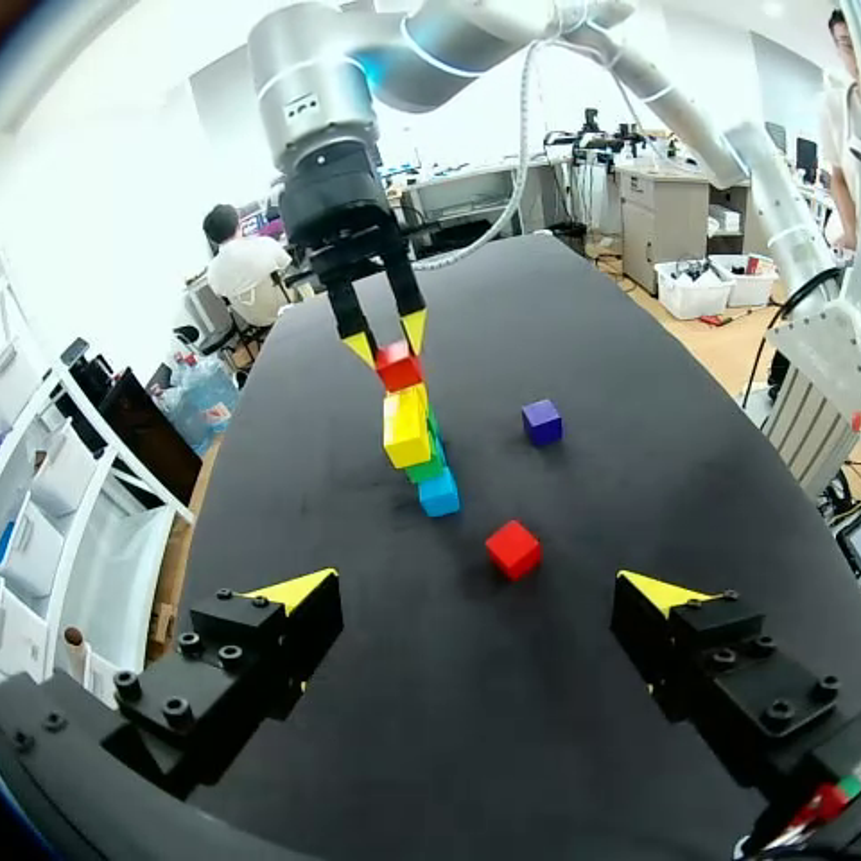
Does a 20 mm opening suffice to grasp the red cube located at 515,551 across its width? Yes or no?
No.
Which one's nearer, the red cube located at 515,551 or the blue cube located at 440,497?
The red cube.
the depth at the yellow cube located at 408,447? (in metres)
0.293 m.
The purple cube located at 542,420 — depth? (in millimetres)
356 mm.
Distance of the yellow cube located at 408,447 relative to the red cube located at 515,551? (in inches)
4.5 in.
